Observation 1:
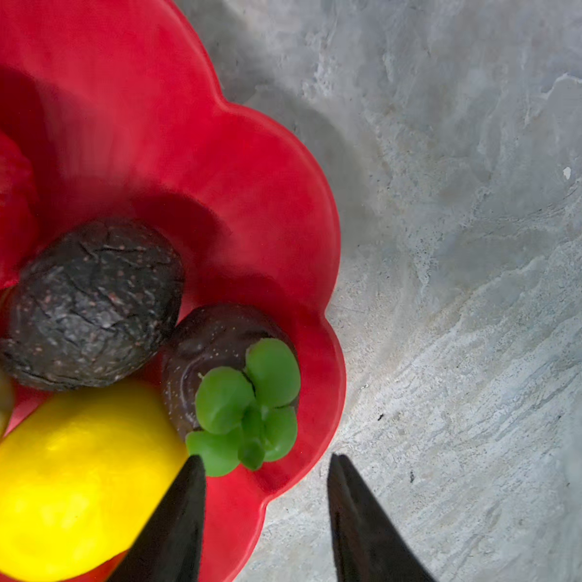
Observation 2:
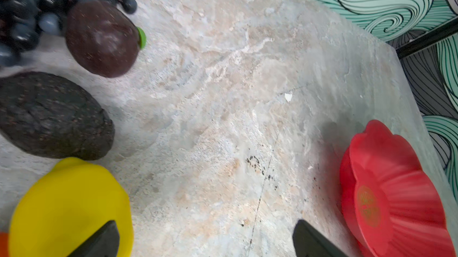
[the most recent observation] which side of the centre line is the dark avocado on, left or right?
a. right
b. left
b
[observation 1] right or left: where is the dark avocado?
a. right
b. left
b
